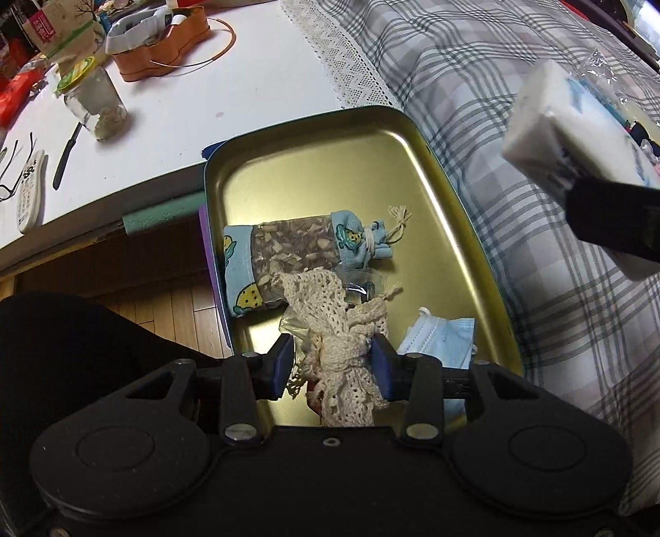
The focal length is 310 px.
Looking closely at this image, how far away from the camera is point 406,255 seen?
254mm

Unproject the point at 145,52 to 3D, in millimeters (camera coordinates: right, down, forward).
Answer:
(-287, -331, 316)

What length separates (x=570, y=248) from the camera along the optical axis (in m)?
0.184

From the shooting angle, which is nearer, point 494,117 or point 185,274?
point 494,117

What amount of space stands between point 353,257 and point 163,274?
47.8cm

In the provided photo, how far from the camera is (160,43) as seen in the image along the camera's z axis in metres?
0.318

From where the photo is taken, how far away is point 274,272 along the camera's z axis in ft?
0.702

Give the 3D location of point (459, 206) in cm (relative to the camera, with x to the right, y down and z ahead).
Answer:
(10.6, -5.2, 24.0)

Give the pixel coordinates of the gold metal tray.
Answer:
[449,181]

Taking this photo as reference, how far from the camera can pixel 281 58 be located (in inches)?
14.34

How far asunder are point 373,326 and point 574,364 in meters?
0.159

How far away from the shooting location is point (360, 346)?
144mm

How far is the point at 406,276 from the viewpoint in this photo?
24.9 cm

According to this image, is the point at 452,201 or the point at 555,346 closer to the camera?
the point at 555,346

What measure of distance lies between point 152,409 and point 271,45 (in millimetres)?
498

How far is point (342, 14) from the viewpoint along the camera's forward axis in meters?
0.374

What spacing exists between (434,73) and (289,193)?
0.198 m

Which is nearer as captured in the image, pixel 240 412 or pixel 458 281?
pixel 240 412
